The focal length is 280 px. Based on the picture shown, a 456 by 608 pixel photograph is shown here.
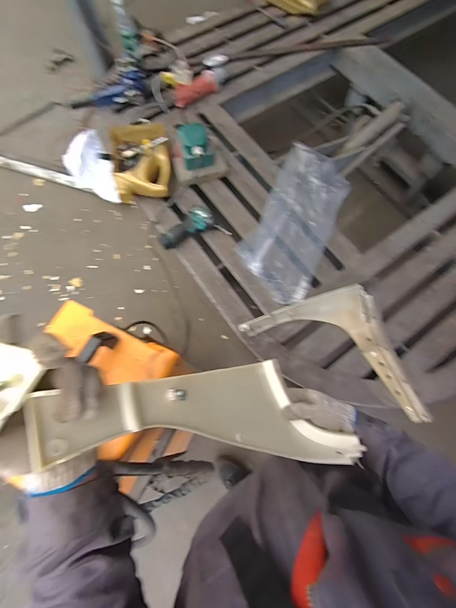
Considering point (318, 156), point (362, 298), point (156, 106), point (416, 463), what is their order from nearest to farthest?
point (416, 463)
point (362, 298)
point (318, 156)
point (156, 106)

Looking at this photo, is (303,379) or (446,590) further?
(303,379)

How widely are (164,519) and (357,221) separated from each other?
1.952 meters

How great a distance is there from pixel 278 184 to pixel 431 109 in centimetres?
87.4

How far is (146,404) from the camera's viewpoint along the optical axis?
0.334m

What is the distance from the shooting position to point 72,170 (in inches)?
65.48

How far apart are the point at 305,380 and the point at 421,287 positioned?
545 millimetres

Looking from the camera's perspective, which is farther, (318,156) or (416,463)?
(318,156)

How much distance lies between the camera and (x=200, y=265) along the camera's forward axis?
1.009 m

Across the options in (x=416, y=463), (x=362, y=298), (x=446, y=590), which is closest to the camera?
(x=446, y=590)

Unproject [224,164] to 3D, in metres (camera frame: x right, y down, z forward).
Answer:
(-0.009, -0.550, 1.142)

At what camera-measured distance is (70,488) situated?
0.270 m

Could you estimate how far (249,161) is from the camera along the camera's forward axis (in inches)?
44.82

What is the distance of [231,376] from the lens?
0.475m

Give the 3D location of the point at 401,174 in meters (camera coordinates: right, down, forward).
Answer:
(0.959, -0.706, 1.505)

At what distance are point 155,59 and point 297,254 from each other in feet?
3.578

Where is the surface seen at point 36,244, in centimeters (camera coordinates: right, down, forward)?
(-108.1, -33.2, 169.6)

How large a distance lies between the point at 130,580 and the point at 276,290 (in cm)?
78.0

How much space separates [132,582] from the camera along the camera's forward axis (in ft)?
0.967

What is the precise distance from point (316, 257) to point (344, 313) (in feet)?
0.769

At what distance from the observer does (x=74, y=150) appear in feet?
5.320

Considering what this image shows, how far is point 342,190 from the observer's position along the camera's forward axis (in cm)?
95.6

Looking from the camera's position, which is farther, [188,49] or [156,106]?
[188,49]
